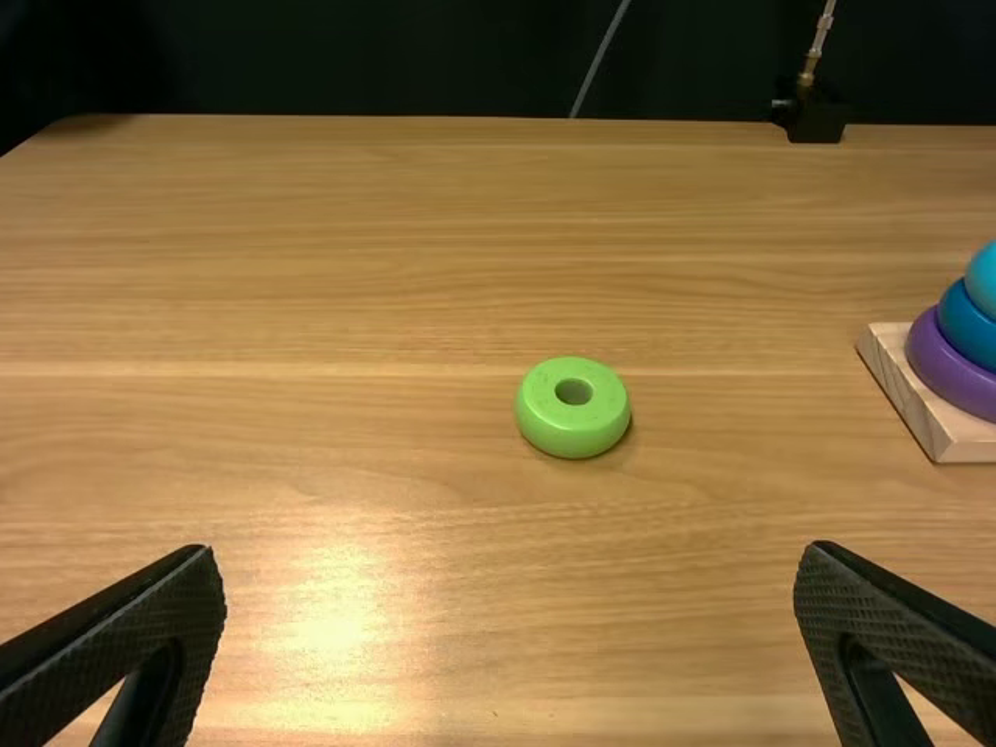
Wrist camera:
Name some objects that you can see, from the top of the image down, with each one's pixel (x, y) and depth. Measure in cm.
1. ring stacking toy: [971, 388]; 26.1 cm
2. green toy ring: [568, 406]; 26.8 cm

